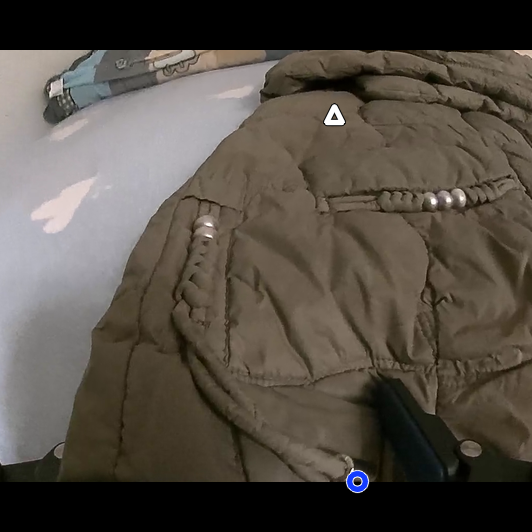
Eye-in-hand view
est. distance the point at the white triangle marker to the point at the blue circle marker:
0.24 metres
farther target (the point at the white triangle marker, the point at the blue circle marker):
The point at the white triangle marker
